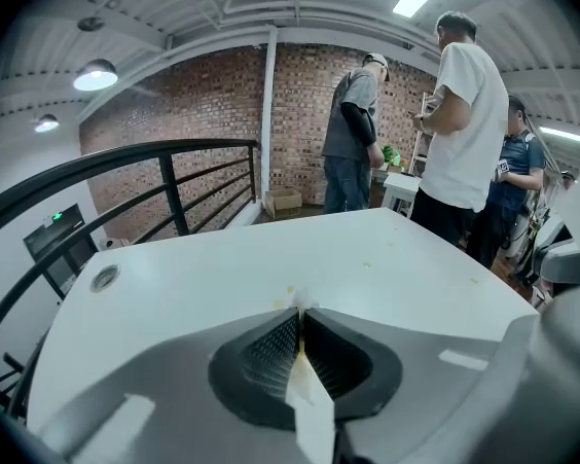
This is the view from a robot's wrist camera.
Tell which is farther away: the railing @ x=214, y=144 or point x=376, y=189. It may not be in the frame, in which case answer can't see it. That's point x=376, y=189.
